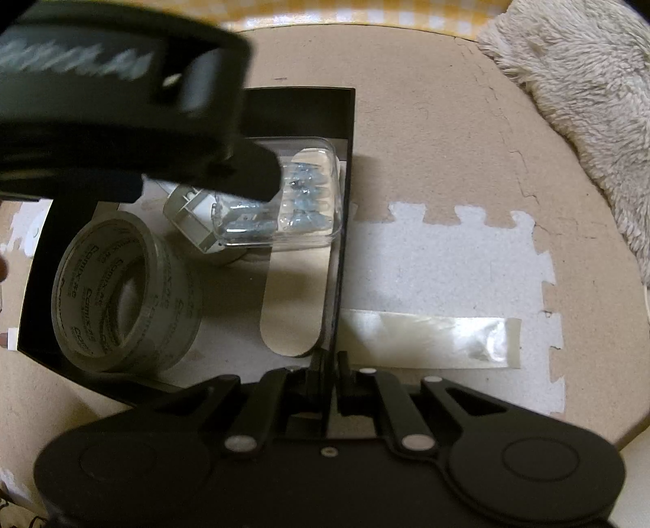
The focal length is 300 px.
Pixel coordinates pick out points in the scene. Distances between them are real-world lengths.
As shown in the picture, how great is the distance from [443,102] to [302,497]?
29.9 centimetres

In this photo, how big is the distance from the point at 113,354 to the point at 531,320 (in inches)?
10.01

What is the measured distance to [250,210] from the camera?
0.172 meters

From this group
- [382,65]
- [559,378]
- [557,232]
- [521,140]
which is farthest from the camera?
[382,65]

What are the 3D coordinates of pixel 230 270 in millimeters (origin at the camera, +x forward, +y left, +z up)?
(188, 66, 7)

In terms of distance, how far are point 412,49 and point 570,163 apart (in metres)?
0.213

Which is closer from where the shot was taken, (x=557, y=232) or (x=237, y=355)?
(x=237, y=355)

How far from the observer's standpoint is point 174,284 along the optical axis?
14.5cm

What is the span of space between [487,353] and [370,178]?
0.471 feet

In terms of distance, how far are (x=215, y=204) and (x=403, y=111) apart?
17.7cm

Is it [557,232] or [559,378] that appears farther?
[557,232]

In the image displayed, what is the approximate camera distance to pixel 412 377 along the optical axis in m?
0.168

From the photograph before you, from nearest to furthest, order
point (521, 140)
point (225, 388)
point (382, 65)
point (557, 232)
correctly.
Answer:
point (225, 388)
point (557, 232)
point (521, 140)
point (382, 65)

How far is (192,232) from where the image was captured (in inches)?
7.04

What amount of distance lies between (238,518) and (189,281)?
0.499 feet

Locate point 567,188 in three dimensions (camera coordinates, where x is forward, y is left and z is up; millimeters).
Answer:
(207, -217, 86)

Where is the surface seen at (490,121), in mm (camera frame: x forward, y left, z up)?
(227, -149, 150)

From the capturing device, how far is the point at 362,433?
0.157m

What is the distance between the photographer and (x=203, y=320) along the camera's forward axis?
0.179 metres

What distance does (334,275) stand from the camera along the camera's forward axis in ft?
0.577

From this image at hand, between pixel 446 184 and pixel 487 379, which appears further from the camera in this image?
pixel 446 184

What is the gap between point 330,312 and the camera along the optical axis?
17.0cm

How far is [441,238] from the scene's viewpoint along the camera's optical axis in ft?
0.633
